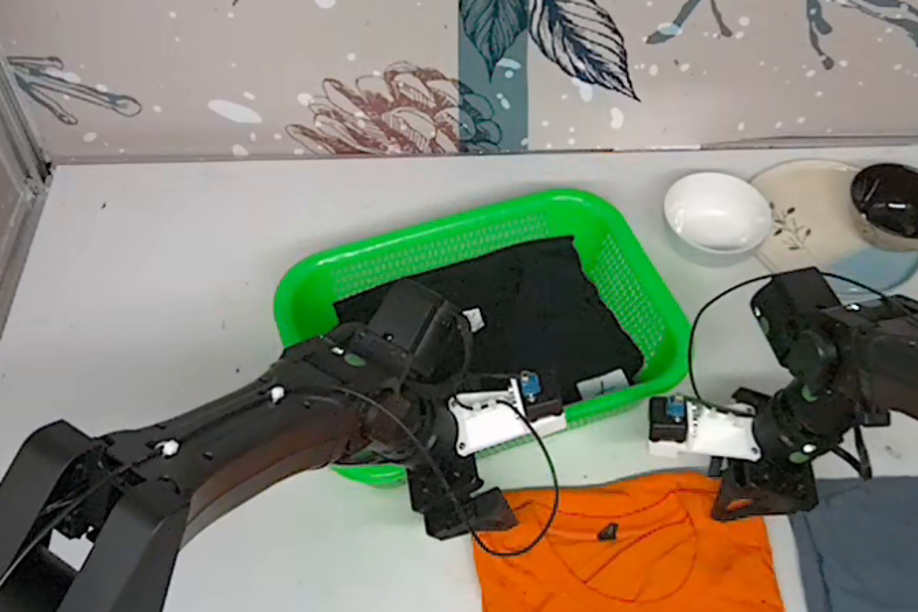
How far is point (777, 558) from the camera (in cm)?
90.2
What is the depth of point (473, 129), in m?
1.253
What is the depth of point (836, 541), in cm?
89.5
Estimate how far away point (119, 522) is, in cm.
47.2
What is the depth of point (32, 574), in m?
0.486
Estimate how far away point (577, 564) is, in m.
0.887
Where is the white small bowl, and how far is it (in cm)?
(717, 212), 113.0 cm
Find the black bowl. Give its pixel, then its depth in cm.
(896, 206), 113.0 cm
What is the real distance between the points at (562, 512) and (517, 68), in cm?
54.2
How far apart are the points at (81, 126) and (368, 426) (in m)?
0.745
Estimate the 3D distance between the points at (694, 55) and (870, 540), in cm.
59.0
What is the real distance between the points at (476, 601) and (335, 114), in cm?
61.9
